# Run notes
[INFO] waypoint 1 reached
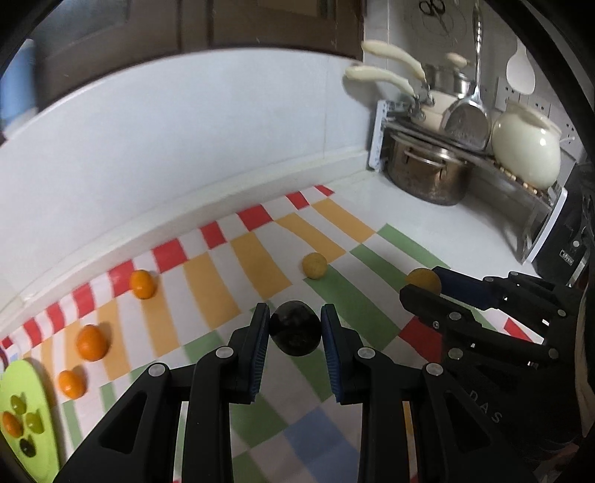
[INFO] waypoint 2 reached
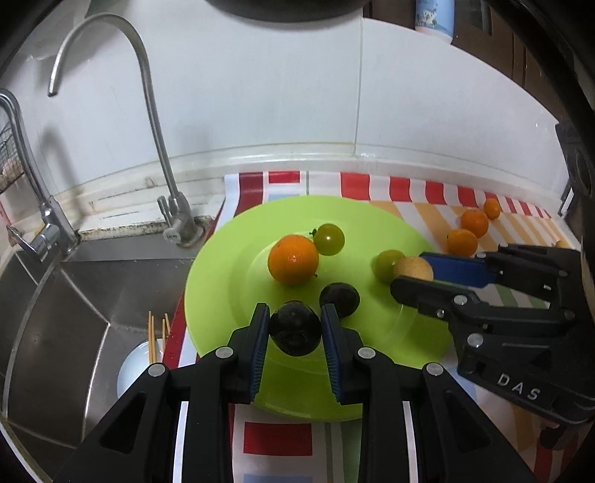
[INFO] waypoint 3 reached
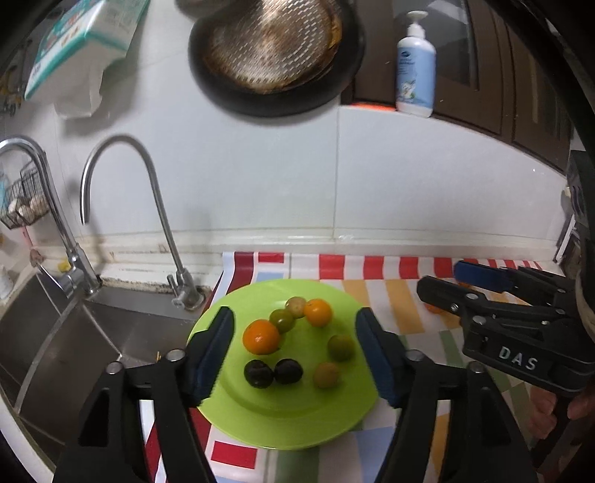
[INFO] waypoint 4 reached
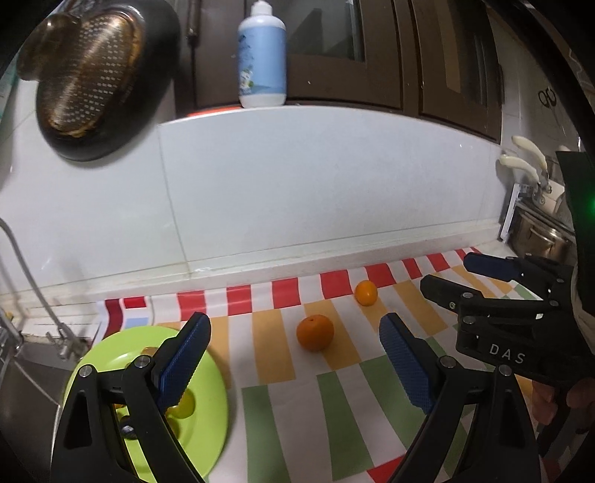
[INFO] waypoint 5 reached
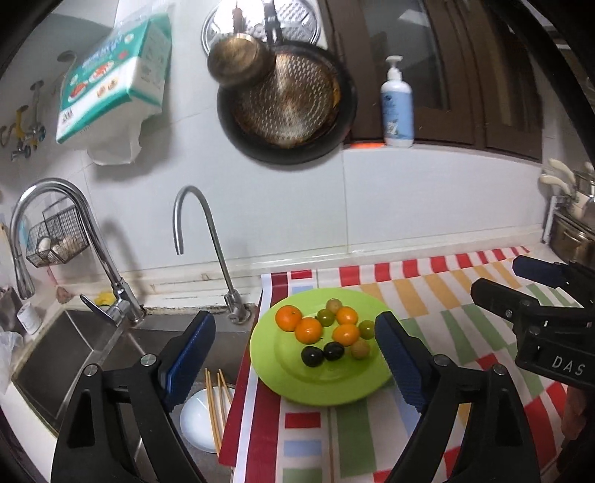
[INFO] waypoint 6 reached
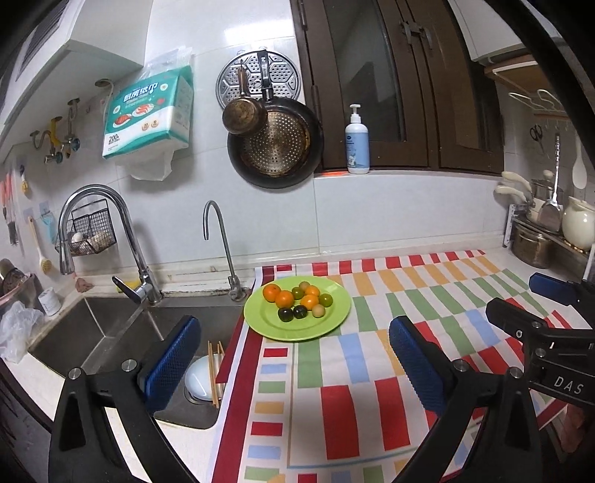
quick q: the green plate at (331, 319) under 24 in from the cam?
Yes
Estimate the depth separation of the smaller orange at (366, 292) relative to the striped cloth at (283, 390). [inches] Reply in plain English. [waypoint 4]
Around 4 in deeper.
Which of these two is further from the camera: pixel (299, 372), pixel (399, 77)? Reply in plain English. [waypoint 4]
Pixel (399, 77) is farther.
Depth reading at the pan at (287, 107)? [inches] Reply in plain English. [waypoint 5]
It's roughly 11 in from the lens.
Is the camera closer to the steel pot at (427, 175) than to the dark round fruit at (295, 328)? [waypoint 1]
No
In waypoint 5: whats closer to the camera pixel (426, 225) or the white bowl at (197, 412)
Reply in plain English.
I'd say the white bowl at (197, 412).
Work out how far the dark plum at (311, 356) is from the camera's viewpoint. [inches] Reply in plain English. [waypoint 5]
Roughly 11 in from the viewpoint.
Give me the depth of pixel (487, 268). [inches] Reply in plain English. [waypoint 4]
Approximately 6 in.
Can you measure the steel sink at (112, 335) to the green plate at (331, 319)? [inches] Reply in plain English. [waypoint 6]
Looks like 22 in.
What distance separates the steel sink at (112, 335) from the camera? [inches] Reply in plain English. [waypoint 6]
Depth: 17 in.
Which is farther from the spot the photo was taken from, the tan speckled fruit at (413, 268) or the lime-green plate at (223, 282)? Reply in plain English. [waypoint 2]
The lime-green plate, by depth.
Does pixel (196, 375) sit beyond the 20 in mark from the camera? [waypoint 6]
No
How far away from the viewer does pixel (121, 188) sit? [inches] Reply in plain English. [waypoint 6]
Its depth is about 21 in.
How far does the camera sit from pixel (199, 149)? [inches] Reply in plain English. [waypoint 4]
About 9 in from the camera.
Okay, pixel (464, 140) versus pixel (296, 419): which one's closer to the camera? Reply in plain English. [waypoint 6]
Closer: pixel (296, 419)
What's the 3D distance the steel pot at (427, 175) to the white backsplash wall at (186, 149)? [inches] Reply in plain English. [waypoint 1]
About 16 in apart.
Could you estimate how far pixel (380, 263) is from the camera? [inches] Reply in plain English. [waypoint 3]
14 in or so.
